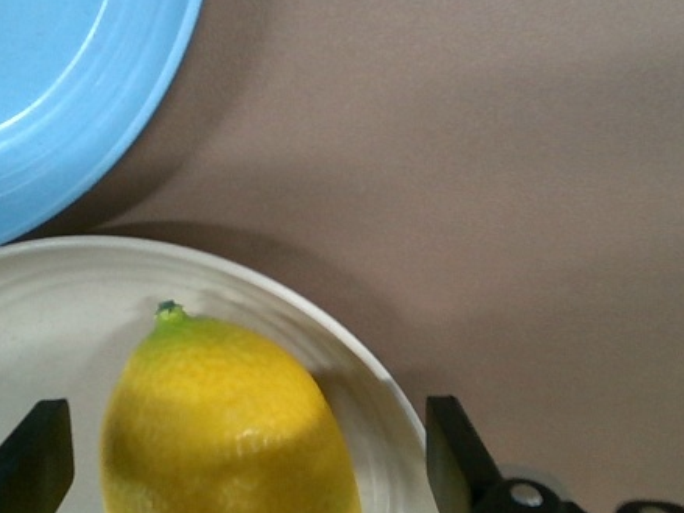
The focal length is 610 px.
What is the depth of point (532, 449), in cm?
18.7
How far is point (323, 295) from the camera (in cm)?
18.0
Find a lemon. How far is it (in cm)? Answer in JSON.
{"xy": [223, 434], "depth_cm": 14.1}
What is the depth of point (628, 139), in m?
0.165
